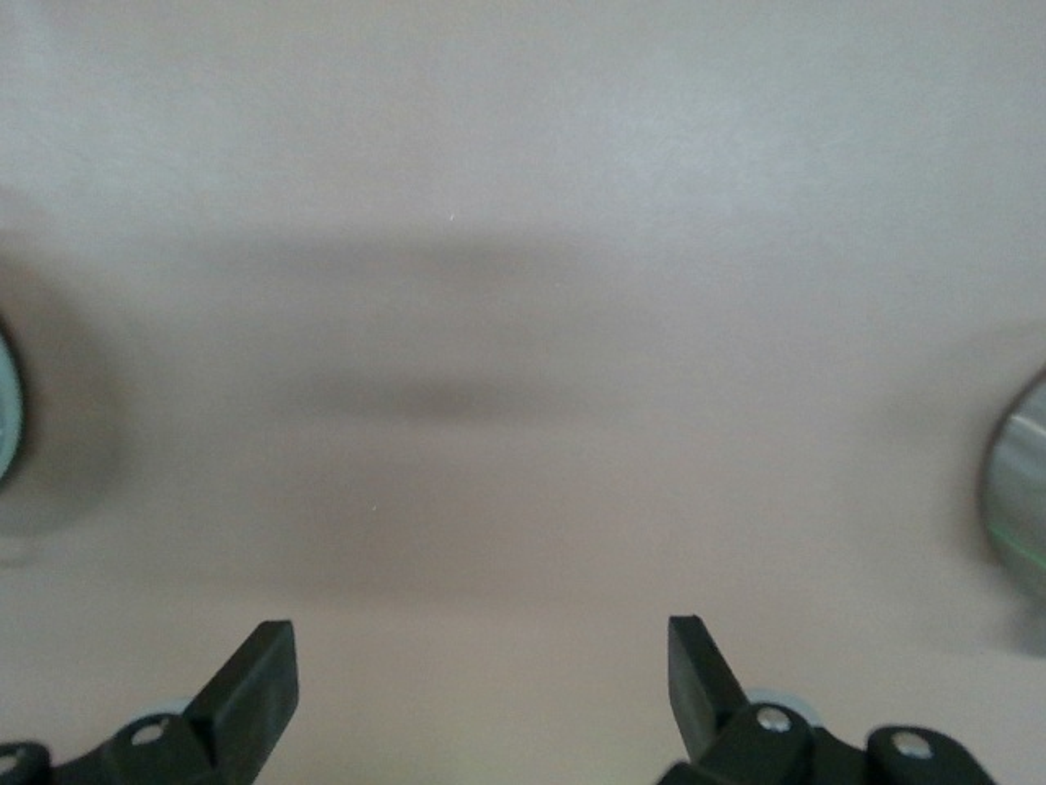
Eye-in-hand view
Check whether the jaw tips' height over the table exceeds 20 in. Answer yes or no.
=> no
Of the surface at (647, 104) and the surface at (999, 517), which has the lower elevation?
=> the surface at (647, 104)
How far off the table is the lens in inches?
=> about 18.0 in
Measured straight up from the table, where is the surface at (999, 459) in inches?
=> about 0.6 in
